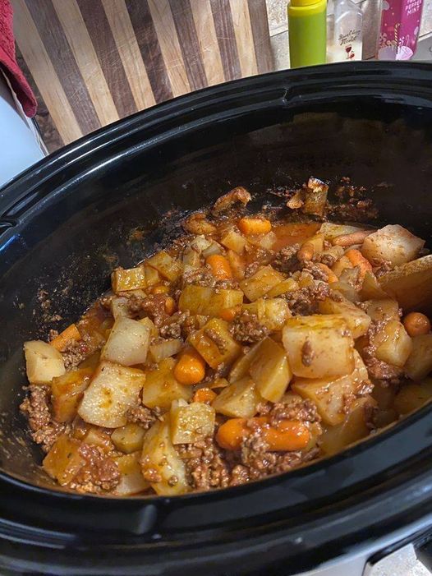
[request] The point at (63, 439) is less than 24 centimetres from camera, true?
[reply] no
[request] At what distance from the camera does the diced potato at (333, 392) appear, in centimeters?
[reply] I'd estimate 40.5 centimetres.
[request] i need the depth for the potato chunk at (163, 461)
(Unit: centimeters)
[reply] It's about 40.5 centimetres away.
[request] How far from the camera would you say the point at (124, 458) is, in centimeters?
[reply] Roughly 42.8 centimetres.
